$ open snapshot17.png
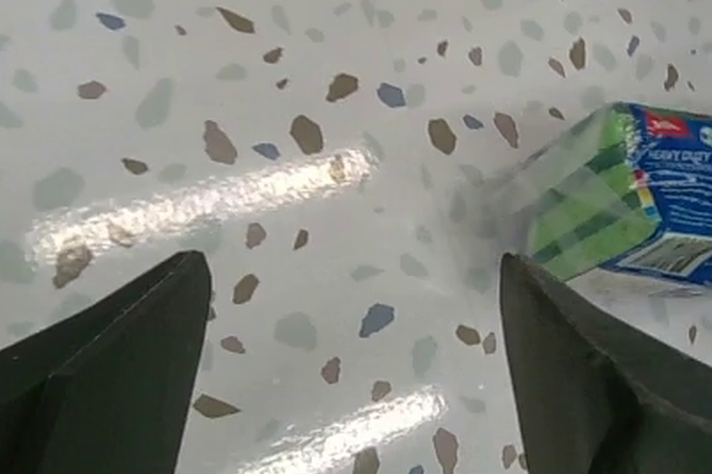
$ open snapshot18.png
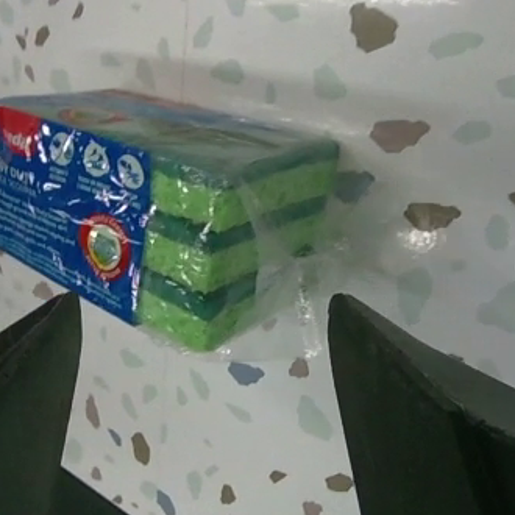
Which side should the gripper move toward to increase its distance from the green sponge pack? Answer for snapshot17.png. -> left
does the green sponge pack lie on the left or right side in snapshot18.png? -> left
